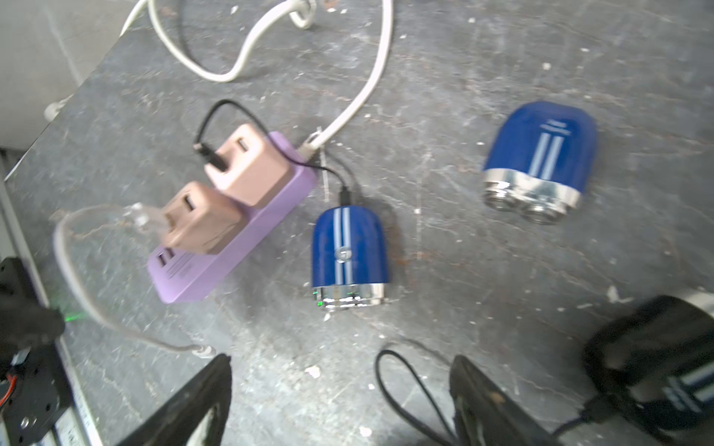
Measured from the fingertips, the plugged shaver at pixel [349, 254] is 8 cm away.
